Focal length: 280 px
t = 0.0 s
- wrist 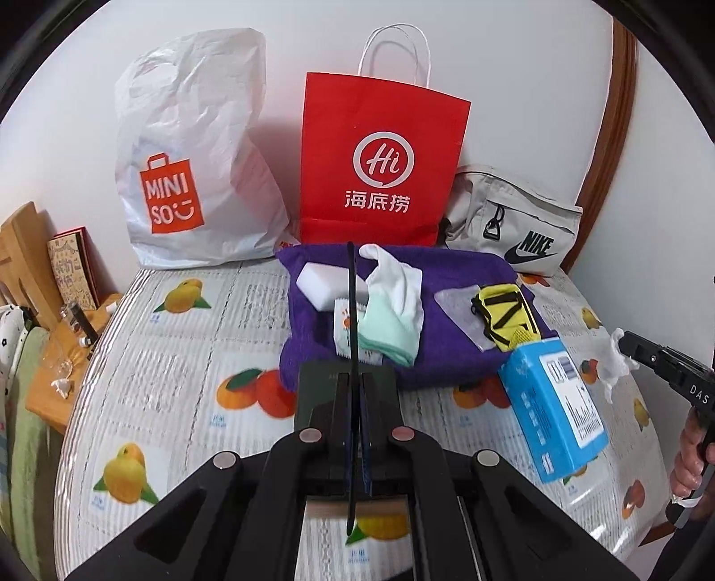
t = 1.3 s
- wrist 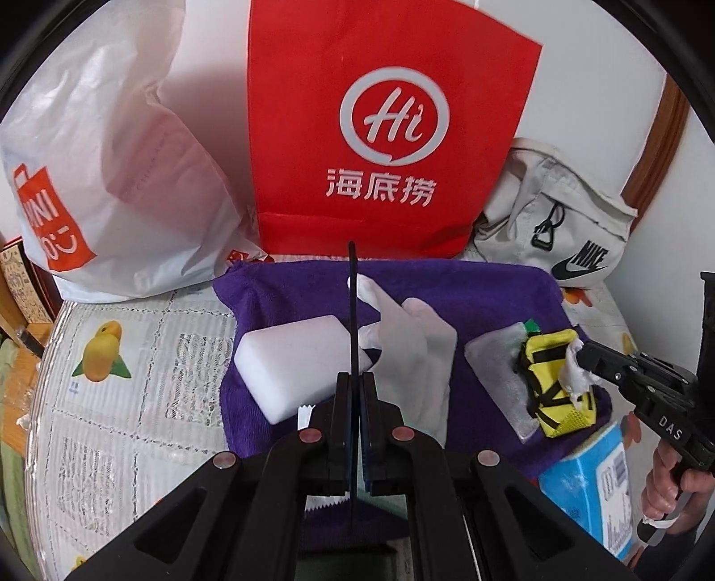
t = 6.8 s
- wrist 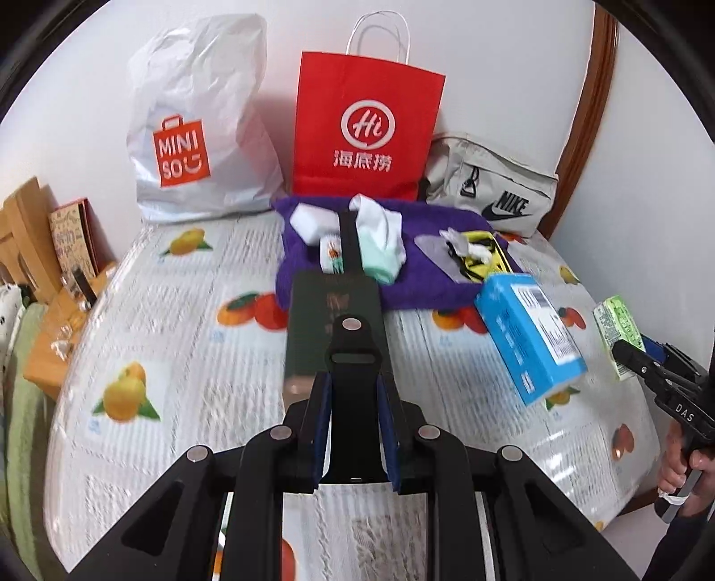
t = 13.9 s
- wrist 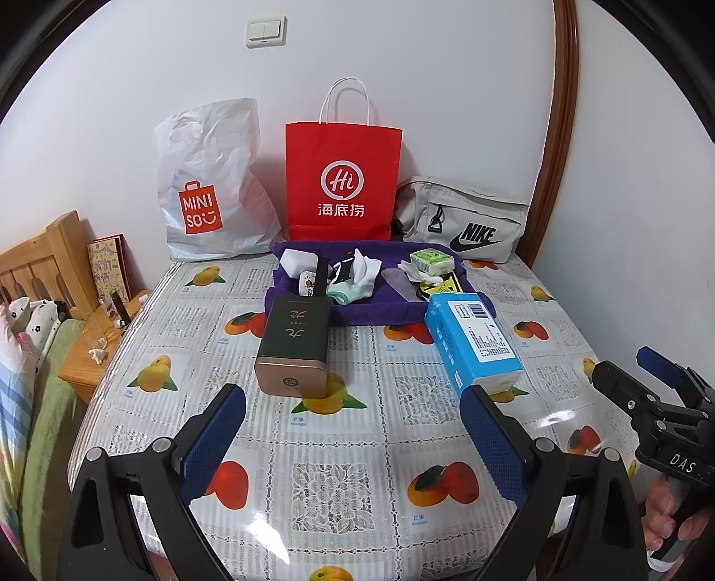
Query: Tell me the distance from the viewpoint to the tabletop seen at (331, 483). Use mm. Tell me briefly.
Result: It's about 239 mm away.
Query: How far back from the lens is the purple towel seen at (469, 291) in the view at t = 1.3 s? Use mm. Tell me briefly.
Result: I'd estimate 271 mm.
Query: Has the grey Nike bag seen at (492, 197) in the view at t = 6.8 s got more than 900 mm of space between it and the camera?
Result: No
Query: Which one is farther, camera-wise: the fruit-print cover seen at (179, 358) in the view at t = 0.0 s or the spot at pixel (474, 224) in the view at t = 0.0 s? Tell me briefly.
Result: The spot at pixel (474, 224) in the view at t = 0.0 s is deeper.
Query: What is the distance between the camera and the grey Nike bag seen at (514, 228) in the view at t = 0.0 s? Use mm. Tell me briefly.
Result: It's roughly 410 mm from the lens.
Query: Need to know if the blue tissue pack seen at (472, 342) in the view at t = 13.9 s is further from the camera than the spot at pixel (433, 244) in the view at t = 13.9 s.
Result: No
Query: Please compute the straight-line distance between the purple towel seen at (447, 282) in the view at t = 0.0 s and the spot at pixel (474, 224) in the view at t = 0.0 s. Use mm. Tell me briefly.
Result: About 128 mm, straight-line.
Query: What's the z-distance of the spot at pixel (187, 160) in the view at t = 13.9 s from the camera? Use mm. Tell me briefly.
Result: Roughly 366 mm from the viewpoint.
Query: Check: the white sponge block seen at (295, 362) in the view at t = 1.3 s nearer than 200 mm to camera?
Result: Yes
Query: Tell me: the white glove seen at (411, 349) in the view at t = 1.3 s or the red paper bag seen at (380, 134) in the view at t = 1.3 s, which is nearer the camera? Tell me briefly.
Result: The white glove.
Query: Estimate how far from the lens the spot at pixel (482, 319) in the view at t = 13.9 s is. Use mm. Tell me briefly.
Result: 364 mm, roughly.
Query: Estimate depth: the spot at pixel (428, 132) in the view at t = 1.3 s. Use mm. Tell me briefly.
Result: Its depth is about 178 mm.
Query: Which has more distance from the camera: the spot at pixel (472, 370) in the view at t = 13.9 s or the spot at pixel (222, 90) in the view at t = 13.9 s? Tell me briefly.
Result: That would be the spot at pixel (222, 90) in the view at t = 13.9 s.
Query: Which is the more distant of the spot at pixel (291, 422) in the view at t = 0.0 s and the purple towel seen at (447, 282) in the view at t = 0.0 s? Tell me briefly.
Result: the purple towel seen at (447, 282) in the view at t = 0.0 s
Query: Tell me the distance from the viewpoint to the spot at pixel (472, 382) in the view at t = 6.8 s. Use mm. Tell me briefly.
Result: Approximately 266 mm.
